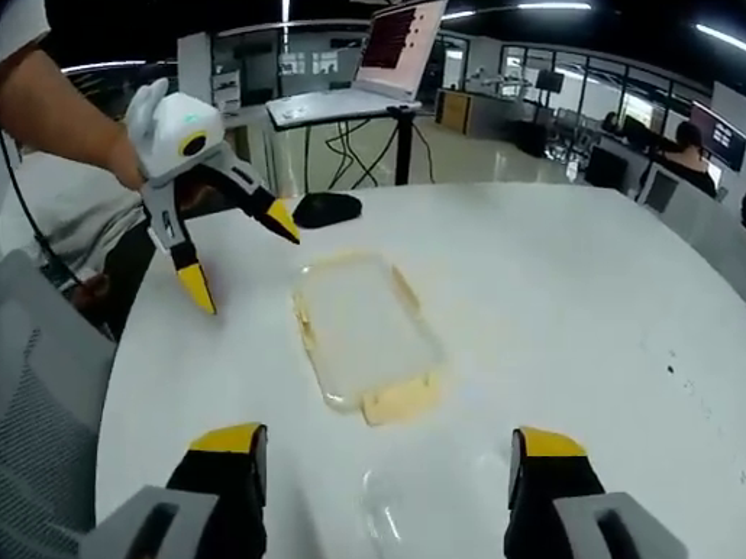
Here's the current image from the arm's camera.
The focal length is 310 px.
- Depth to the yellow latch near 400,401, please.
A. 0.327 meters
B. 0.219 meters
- B
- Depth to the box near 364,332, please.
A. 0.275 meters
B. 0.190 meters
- A
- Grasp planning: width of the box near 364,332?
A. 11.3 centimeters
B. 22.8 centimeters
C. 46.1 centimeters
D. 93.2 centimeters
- A
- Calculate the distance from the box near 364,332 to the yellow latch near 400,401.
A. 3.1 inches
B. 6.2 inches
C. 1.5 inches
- A
